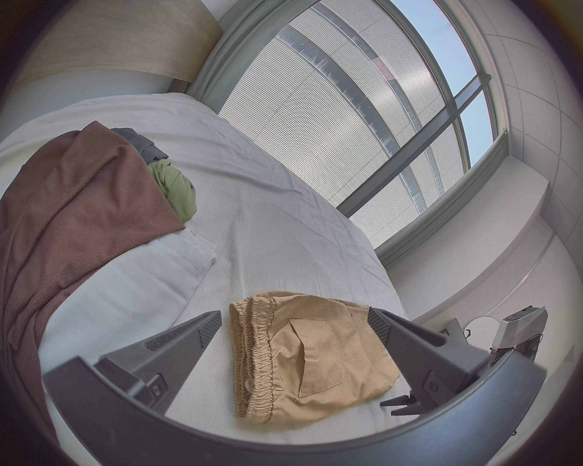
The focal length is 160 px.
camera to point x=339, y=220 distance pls ~112.4 cm
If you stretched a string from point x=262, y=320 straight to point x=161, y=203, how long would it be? ~21.0 cm
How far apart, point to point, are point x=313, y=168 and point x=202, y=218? ~114.0 cm
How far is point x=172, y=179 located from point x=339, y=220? ~106.7 cm
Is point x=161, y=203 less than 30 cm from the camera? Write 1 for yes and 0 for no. 1
